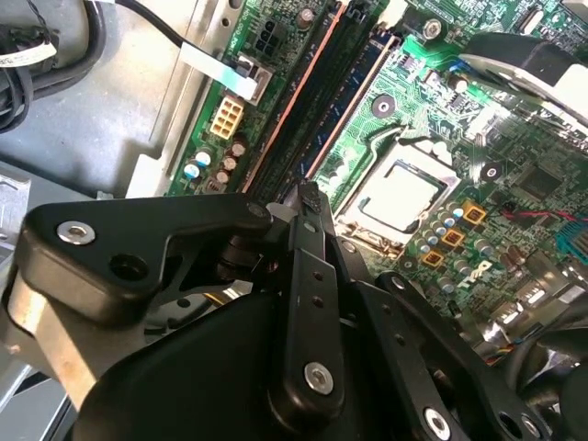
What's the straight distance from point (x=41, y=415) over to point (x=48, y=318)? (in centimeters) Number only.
13.5
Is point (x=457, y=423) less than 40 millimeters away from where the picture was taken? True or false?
false
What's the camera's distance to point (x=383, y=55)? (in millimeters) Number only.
140
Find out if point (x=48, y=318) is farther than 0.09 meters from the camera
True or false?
false
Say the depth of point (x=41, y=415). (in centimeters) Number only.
16.0
